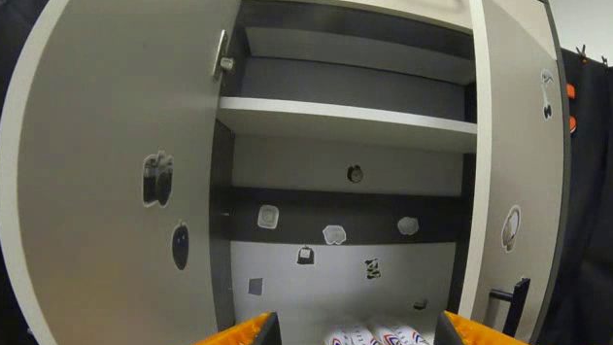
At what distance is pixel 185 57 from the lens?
0.702 feet

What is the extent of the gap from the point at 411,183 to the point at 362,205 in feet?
0.383

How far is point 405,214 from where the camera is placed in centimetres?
61.8

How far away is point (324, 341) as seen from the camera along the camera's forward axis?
19.29 inches

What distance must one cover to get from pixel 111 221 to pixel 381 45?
0.490 meters

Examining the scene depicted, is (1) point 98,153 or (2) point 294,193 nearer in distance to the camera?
(1) point 98,153

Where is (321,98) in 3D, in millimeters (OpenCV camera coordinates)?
(27, -173, 624)

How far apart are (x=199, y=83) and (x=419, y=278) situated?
2.033 feet

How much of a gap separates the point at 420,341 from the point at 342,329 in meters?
0.150

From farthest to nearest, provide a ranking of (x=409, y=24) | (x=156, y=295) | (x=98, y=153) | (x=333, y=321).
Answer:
(x=333, y=321)
(x=409, y=24)
(x=156, y=295)
(x=98, y=153)

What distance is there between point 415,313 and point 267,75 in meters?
0.688

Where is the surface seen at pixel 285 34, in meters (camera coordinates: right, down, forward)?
(-0.044, -0.260, 0.474)

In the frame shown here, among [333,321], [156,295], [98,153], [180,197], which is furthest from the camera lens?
[333,321]

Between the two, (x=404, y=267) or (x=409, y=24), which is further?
(x=404, y=267)

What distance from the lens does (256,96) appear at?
617 millimetres

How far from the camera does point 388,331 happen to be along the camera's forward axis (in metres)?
0.479

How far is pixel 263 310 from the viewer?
0.599m

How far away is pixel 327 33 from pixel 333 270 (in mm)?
508

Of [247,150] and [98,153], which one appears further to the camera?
[247,150]

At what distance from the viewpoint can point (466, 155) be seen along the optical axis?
61.7 cm

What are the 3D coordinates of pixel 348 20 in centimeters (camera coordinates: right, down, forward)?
(5.1, -24.8, 39.5)

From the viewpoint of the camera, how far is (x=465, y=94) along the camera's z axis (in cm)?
63.8

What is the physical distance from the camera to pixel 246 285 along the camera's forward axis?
23.46 inches
